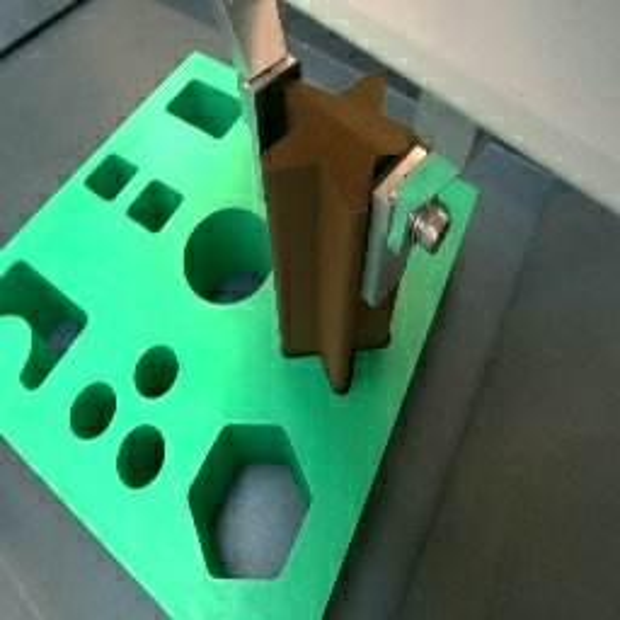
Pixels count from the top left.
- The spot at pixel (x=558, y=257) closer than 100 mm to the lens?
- no
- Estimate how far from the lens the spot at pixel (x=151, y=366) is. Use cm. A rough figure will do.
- I'd say 20 cm.
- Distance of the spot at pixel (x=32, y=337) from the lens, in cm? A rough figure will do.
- Somewhere near 20 cm.
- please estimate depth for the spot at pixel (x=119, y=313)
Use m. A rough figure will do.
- Estimated at 0.20 m.
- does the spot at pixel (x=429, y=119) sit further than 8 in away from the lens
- no
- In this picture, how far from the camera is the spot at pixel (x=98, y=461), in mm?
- I'd say 168 mm.
